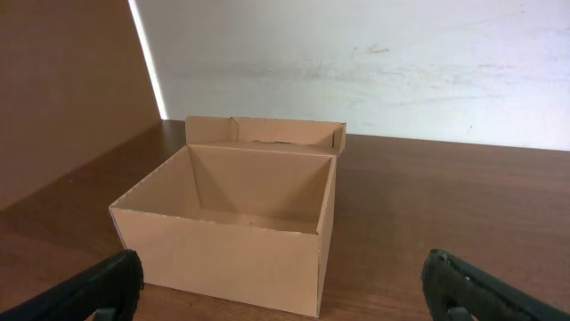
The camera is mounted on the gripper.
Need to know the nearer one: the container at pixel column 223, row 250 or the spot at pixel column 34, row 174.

the container at pixel column 223, row 250

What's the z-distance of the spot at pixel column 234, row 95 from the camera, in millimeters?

approximately 667 mm

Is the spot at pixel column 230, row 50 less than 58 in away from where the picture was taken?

yes

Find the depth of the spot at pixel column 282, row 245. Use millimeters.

approximately 229 mm

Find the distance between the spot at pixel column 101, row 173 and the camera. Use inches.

approximately 20.4 in

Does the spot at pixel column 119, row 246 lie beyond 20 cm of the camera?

yes

